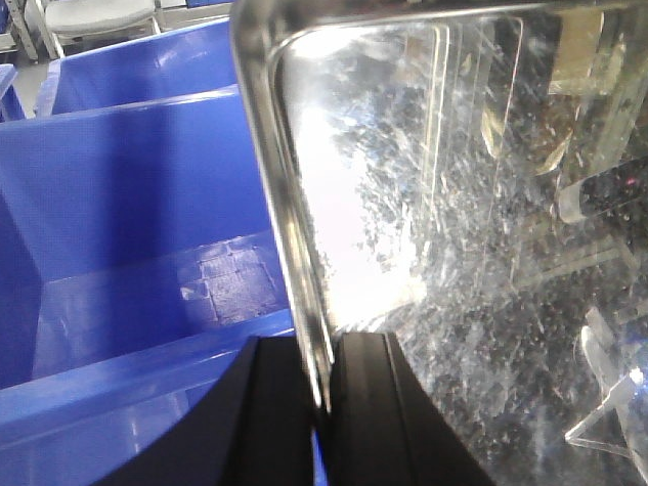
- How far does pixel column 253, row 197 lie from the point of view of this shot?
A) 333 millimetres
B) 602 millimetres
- B)
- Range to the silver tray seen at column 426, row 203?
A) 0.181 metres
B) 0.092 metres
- A)
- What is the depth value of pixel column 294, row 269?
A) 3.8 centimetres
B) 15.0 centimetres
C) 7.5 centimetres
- B)
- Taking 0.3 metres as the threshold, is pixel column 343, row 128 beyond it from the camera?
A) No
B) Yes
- A)
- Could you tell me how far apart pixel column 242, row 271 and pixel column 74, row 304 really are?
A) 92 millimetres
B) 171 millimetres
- B)
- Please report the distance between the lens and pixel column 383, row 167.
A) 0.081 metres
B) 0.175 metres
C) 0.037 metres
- B)
